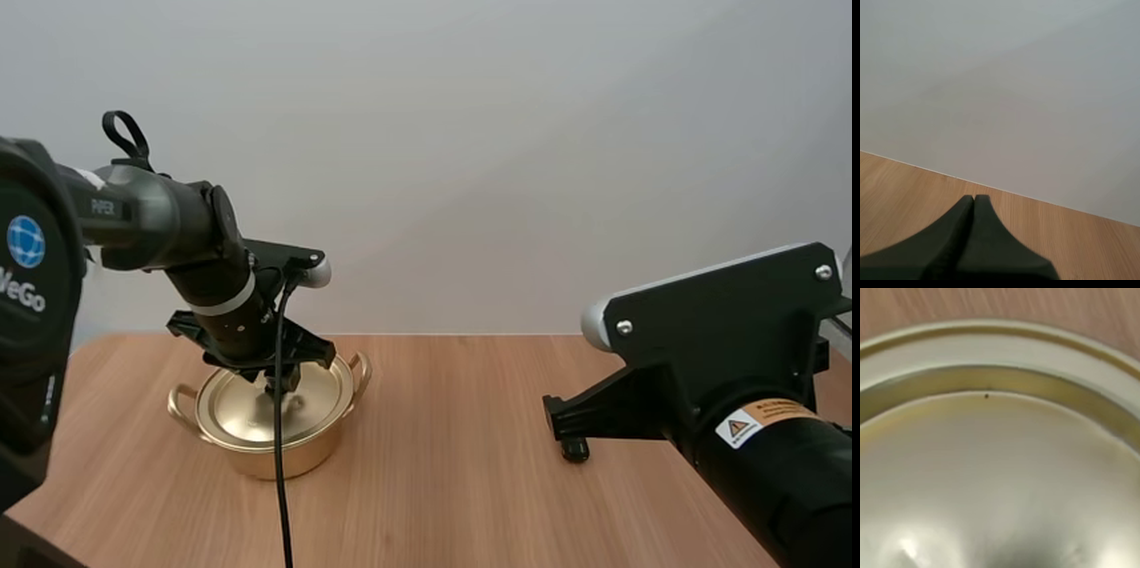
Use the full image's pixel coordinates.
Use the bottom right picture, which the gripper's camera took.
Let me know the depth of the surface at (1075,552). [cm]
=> about 14.4 centimeters
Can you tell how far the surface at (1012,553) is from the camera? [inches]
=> about 5.7 inches
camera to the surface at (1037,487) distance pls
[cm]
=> about 14.9 centimeters
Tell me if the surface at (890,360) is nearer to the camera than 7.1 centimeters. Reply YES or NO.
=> NO
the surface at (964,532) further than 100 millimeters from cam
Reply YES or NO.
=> YES
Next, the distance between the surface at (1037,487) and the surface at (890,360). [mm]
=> about 55 millimeters
